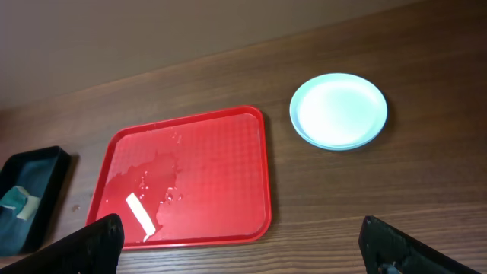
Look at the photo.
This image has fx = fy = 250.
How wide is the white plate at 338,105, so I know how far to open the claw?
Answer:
About 7.3 inches
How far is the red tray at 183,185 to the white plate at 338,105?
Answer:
About 14.7 inches
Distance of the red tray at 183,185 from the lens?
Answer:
About 20.8 inches
